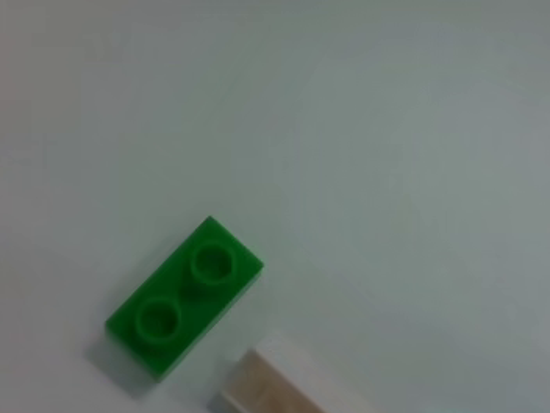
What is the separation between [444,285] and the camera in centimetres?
20.0

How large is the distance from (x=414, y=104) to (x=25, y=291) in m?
0.09

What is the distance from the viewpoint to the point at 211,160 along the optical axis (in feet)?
0.67

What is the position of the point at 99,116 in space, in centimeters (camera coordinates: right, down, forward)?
(-3.7, -1.9, 20.3)

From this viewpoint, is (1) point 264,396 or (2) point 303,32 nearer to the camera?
(1) point 264,396

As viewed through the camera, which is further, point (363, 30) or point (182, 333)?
point (363, 30)

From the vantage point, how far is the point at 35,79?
204 millimetres

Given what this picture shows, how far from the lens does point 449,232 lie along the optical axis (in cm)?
20.4

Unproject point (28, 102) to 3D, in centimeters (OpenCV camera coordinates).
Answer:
(-5.2, -2.2, 20.3)

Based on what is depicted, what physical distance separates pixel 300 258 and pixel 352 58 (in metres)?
0.05

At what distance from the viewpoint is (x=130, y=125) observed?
0.667ft

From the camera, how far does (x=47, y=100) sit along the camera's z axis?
20.3 centimetres

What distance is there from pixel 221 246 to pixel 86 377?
1.45 inches

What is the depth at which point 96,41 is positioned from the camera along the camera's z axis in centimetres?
20.8

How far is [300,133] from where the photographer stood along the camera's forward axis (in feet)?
0.68

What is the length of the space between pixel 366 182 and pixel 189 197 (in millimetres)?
38

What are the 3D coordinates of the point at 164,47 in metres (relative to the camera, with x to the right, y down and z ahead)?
(-0.024, -0.035, 0.209)

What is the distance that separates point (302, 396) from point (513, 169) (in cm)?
7.1

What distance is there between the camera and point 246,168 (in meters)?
0.20
